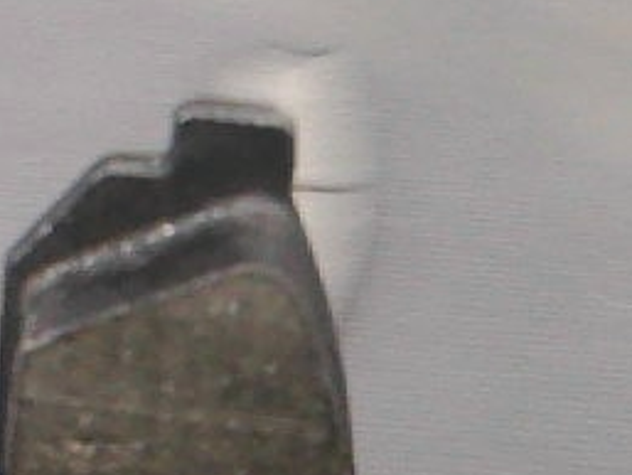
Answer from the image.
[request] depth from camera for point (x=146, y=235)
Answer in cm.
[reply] Estimated at 11.3 centimetres.
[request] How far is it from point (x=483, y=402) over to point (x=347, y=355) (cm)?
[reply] My estimate is 4.1 centimetres.
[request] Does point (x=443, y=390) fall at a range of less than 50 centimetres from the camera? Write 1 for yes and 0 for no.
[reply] 1
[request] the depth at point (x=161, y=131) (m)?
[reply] 0.385 metres.
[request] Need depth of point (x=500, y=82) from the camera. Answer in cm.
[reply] The camera is 40.0 centimetres from point (x=500, y=82).
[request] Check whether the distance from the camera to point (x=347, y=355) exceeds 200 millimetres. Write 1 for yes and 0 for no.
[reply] 1
